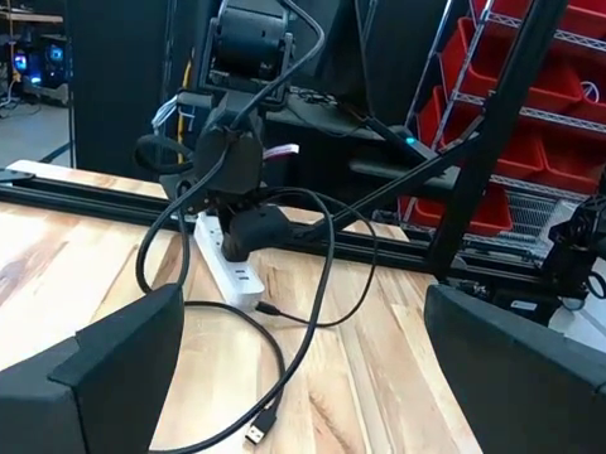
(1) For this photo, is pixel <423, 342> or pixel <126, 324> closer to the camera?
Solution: Pixel <126, 324>
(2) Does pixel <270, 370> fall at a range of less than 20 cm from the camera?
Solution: No
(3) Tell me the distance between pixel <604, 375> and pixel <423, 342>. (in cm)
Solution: Approx. 49.3 cm
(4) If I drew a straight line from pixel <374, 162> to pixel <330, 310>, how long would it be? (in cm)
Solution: Approx. 57.2 cm
